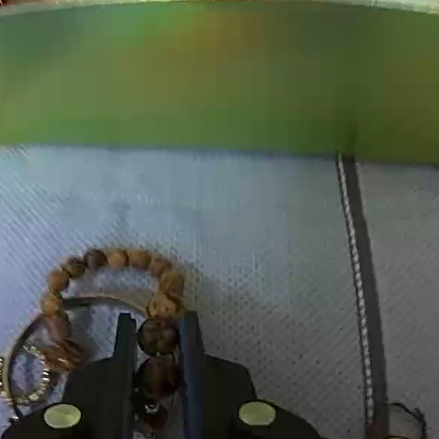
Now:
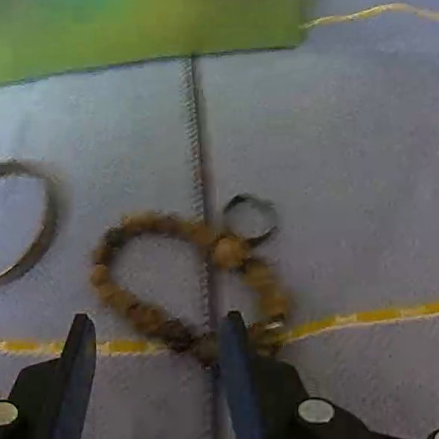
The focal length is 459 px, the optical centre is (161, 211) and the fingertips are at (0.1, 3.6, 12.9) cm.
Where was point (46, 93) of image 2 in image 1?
[141, 175]
